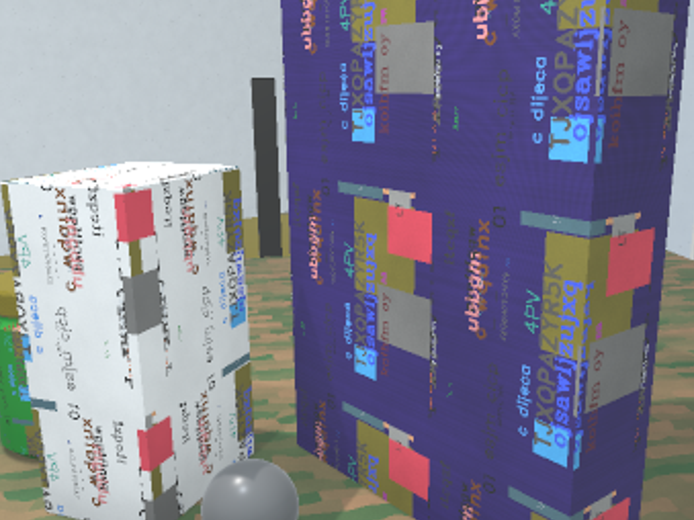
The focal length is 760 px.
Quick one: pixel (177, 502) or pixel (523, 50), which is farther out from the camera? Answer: pixel (177, 502)
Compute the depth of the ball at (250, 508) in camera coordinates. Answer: 31.6 centimeters
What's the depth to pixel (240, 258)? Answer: 40.4 centimeters
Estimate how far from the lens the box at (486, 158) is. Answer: 29.0 centimeters
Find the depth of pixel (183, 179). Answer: 35.4 centimeters
